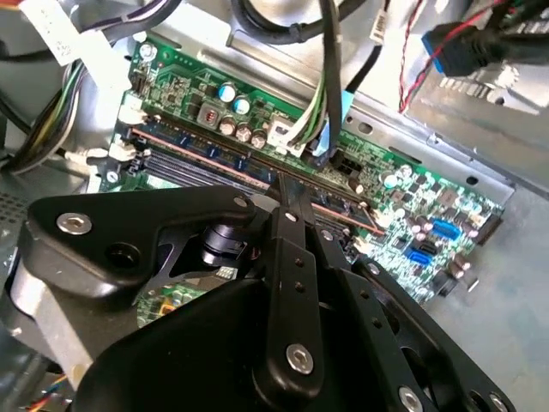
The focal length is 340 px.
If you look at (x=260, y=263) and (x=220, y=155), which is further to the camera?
(x=220, y=155)

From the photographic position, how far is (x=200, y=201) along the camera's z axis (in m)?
0.100

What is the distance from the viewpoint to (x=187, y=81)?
0.176 metres

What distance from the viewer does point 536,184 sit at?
0.111m

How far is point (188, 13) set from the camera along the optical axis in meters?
0.167

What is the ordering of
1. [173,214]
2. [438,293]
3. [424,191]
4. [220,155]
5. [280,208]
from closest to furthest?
[173,214] → [280,208] → [220,155] → [424,191] → [438,293]

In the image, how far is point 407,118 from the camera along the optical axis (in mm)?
206

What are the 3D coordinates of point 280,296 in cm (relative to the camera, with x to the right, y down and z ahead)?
(0.1, 2.0, 7.5)

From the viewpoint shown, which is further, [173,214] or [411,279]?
[411,279]

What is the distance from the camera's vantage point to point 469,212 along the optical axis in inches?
8.76

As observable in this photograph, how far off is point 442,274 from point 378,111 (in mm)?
127

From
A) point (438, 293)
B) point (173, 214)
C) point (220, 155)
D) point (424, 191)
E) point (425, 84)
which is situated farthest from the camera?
point (438, 293)

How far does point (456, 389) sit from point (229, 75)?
0.529 ft

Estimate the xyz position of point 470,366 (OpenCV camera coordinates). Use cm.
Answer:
(5.1, 4.2, 8.7)

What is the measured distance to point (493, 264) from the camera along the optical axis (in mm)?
224

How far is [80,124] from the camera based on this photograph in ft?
0.622

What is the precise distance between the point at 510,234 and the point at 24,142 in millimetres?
294

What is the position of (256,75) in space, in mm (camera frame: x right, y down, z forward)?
(-9, -71, 186)

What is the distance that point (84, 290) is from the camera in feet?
0.209

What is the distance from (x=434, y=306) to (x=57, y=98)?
28.2 cm

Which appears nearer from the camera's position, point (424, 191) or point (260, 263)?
point (260, 263)

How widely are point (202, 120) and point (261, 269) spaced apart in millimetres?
110

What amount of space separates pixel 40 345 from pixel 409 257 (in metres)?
0.212
